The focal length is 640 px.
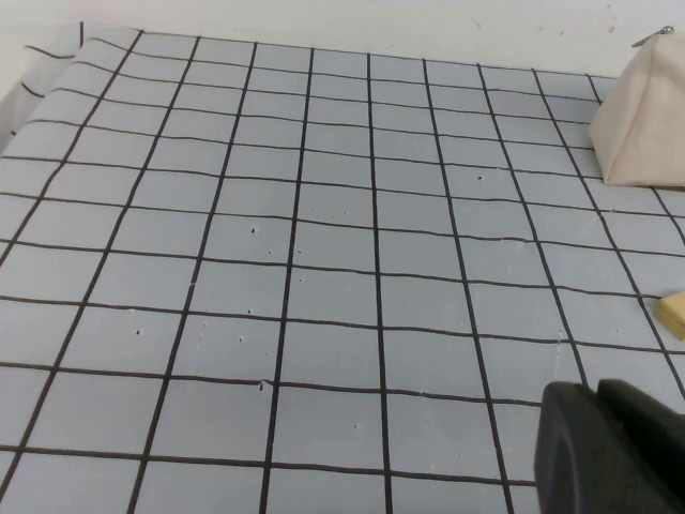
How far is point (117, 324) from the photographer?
31.4 cm

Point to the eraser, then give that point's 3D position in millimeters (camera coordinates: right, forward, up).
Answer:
(672, 314), at (178, 348, -26)

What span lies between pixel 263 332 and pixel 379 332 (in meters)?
0.058

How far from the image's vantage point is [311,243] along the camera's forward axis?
0.374 metres

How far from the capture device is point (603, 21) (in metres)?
0.564

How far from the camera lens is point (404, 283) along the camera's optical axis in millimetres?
355

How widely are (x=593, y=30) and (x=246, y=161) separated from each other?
13.49 inches

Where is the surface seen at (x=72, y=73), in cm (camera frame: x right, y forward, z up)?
(-20.3, 49.8, 14.7)

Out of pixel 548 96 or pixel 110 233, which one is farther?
pixel 548 96

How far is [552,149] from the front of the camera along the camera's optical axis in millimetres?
482

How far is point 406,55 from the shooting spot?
22.89 inches

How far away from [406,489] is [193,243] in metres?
0.181

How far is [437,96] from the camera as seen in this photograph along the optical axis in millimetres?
530

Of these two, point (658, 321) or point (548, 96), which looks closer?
point (658, 321)

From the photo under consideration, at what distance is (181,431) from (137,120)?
26.2 cm

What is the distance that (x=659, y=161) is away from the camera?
0.432 m

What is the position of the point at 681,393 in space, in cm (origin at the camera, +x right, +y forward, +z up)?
(16.5, 31.4, -6.2)

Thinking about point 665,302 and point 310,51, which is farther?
point 310,51

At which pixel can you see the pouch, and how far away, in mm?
(642, 129), 423 mm
